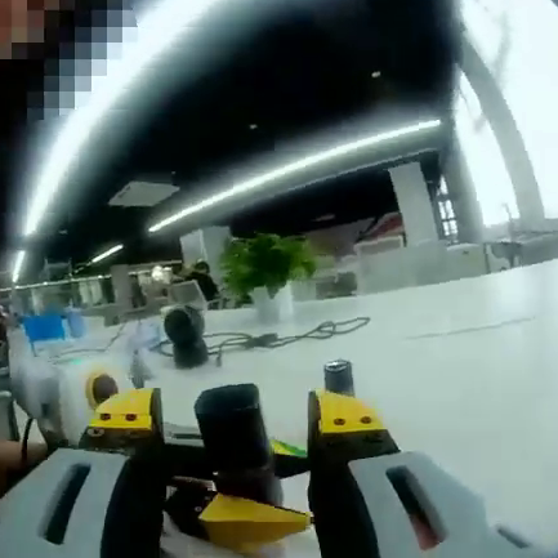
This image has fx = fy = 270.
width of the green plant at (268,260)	20.7cm.
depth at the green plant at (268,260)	87.3cm.
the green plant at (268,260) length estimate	30.5cm.
